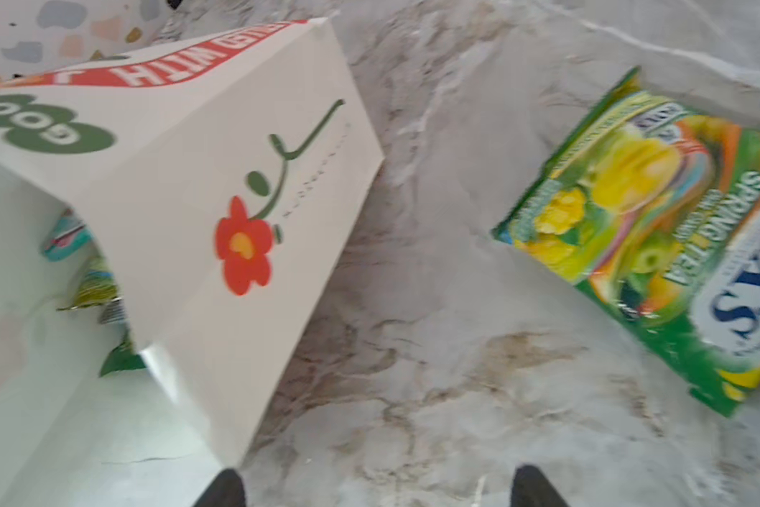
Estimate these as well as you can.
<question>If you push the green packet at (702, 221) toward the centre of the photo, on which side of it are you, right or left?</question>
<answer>Right</answer>
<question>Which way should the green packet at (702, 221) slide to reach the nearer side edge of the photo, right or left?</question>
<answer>Right</answer>
